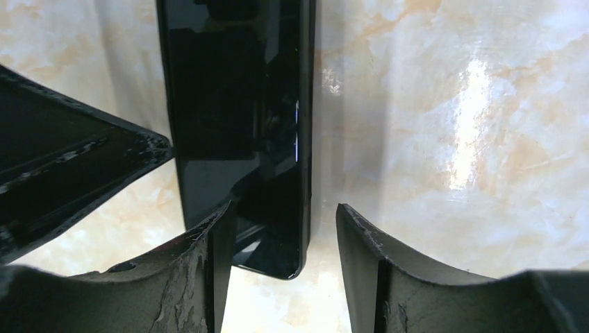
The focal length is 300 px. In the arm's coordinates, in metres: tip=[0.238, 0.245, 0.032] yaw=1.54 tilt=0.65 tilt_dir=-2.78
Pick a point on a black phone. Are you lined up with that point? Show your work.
Black phone: pixel (238, 41)
Going straight down, the gripper lands at: (291, 203)
Error right in the picture: about -0.024 m
Error up in the picture: about 0.078 m
Picture right, in the arm's axes = (cos(yaw), sin(yaw)) = (cos(1.54), sin(1.54)) = (0.031, 1.000)
Picture up, in the arm's axes = (-sin(yaw), cos(yaw)) = (-1.000, 0.031)
Move = error right * picture right + error up * picture up = -0.024 * (0.031, 1.000) + 0.078 * (-1.000, 0.031) = (-0.079, -0.022) m
Target = tip + move = (0.238, 0.245) + (-0.079, -0.022) = (0.159, 0.223) m
Distance to move = sqrt((-0.079)^2 + (-0.022)^2) = 0.082 m
Lined up (within 0.02 m)? 0.082 >= 0.02, so no
